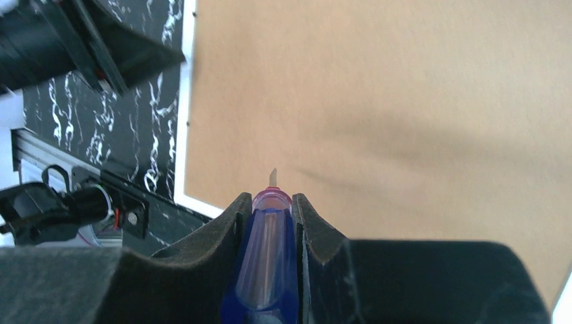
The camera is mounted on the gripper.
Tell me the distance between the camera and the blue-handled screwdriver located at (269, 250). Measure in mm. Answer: 102
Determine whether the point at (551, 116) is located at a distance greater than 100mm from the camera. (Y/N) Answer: Y.
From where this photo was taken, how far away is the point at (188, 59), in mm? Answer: 367
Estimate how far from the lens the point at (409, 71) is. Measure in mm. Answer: 259
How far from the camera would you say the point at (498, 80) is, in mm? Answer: 232
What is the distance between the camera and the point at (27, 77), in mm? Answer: 251
